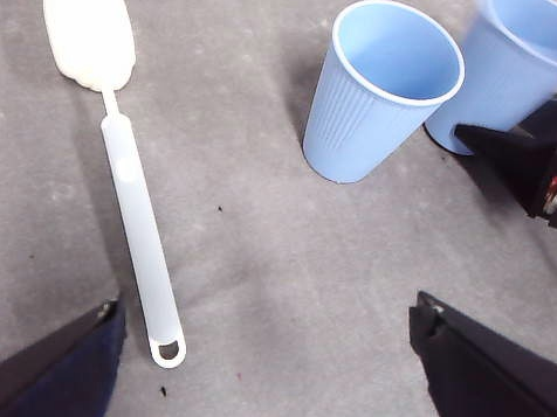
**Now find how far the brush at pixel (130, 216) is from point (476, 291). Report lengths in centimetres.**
It's about 24cm.

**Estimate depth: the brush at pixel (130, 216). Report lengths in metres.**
0.32m.

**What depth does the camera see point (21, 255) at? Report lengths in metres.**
Point (21, 255) sits about 0.31m away.

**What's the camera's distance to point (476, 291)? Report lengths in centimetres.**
Its depth is about 38cm.

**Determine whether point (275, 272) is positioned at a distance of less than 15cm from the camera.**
no

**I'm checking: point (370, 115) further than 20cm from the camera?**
yes

